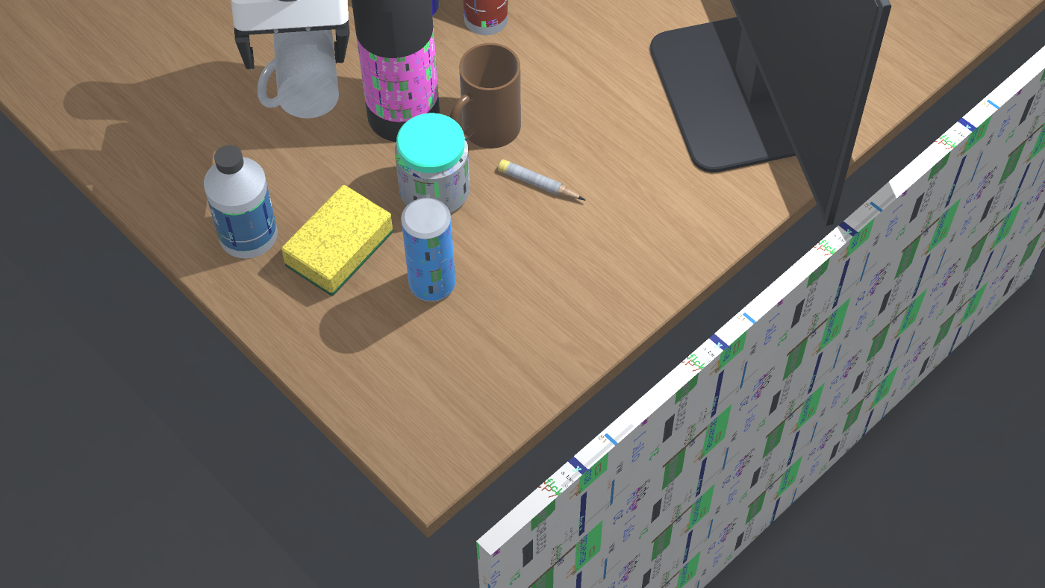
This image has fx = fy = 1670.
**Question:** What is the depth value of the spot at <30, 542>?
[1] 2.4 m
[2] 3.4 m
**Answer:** [1] 2.4 m

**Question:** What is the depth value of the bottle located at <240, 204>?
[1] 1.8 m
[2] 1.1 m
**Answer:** [1] 1.8 m

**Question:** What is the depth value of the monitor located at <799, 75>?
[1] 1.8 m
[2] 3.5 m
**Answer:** [1] 1.8 m

